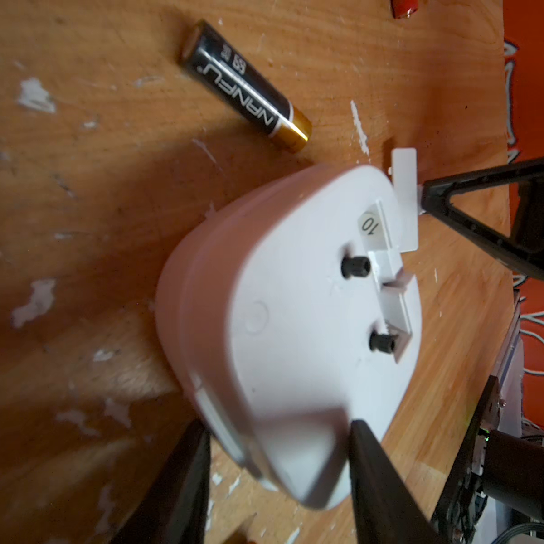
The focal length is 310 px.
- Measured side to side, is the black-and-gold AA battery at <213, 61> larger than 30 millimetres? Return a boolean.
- false
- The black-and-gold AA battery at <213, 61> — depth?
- 88 millimetres
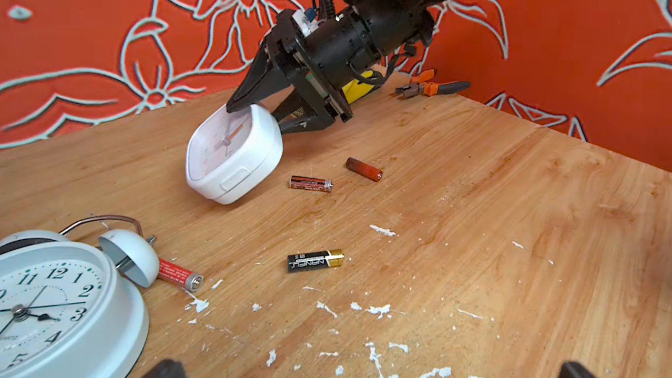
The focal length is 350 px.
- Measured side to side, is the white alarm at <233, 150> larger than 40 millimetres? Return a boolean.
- true
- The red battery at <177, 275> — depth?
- 290 millimetres
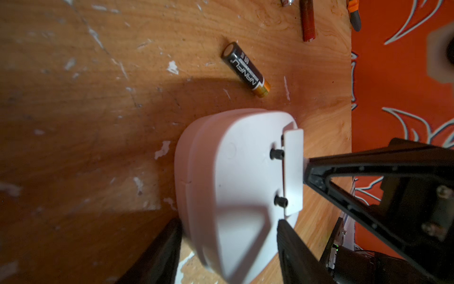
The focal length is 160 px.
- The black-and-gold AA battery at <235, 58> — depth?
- 111 millimetres
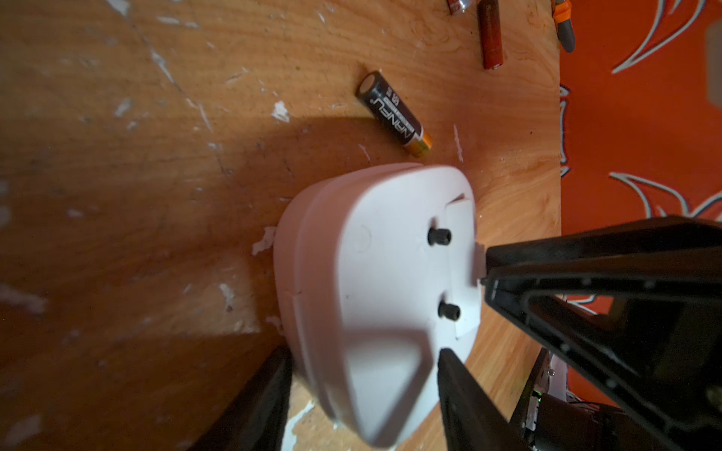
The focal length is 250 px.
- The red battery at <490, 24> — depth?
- 202 millimetres
